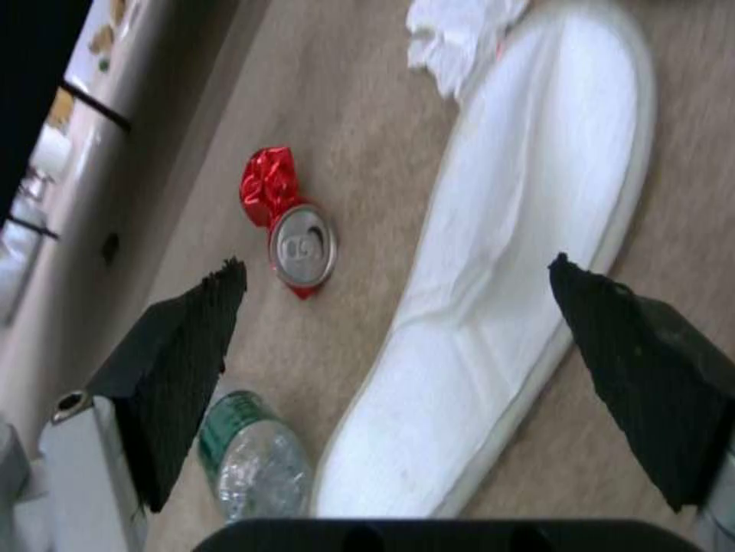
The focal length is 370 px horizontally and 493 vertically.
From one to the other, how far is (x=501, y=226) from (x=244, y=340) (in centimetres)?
26.6

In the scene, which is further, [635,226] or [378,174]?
[378,174]

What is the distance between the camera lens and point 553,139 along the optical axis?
176 millimetres

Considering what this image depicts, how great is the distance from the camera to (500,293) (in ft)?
0.587

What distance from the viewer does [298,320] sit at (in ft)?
1.031

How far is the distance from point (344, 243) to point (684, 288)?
0.697ft

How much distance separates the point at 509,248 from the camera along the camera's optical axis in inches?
7.08

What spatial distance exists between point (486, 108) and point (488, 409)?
121 mm

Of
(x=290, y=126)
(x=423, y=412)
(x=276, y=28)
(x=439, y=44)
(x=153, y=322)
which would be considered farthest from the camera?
(x=276, y=28)

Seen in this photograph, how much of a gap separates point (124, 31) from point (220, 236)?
5.411 feet

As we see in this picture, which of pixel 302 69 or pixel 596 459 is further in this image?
pixel 302 69

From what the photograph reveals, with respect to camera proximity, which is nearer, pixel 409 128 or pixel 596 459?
pixel 596 459

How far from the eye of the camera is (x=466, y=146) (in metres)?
0.210

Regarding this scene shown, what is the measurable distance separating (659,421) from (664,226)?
0.113 metres

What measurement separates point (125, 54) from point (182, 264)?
1239 mm

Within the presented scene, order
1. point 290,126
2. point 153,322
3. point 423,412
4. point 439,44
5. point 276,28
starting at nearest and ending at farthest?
point 153,322
point 423,412
point 439,44
point 290,126
point 276,28

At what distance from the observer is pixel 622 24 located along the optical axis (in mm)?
188

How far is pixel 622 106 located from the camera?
0.164 m

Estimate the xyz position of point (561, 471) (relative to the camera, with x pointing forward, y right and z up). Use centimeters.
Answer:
(16.4, 8.6, -6.5)

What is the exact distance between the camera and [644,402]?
84 millimetres

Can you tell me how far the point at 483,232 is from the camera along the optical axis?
19.0cm

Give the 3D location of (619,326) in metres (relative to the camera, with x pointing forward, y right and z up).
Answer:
(0.091, 0.062, -0.010)

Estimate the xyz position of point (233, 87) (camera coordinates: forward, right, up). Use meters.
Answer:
(0.560, -0.205, 0.214)
